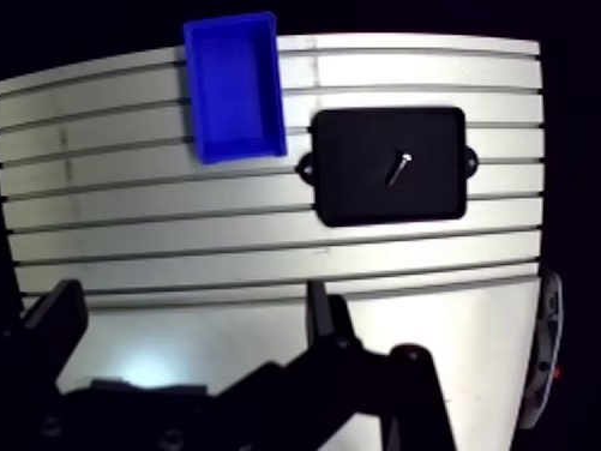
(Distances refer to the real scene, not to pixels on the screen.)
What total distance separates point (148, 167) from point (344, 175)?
25.6cm

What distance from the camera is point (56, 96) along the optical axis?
0.545 m

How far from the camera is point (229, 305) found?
2.021 feet

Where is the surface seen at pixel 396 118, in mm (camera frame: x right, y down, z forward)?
(124, -138, 575)

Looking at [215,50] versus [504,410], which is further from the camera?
[504,410]

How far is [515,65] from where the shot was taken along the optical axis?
1.866 feet

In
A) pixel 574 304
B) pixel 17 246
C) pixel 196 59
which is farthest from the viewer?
pixel 574 304

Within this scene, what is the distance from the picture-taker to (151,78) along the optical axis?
0.550m

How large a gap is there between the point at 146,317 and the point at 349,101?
40.0cm

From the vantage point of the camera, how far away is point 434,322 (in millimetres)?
636

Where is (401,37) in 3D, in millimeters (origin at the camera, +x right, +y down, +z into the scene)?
(134, -245, 557)

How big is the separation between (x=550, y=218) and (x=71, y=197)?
164.2 centimetres

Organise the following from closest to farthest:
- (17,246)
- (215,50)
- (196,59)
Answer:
1. (196,59)
2. (215,50)
3. (17,246)

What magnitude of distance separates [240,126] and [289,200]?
11.5 centimetres

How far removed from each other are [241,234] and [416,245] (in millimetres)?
238

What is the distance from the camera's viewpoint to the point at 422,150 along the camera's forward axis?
586 millimetres

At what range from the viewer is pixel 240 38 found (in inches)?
21.44

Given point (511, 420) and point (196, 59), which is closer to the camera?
point (196, 59)

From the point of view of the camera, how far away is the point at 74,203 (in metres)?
0.580

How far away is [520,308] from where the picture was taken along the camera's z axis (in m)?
0.639

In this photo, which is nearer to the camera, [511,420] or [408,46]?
[408,46]

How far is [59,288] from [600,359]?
2.303 meters

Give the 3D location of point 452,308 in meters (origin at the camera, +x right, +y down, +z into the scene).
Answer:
(0.221, 0.119, 0.634)
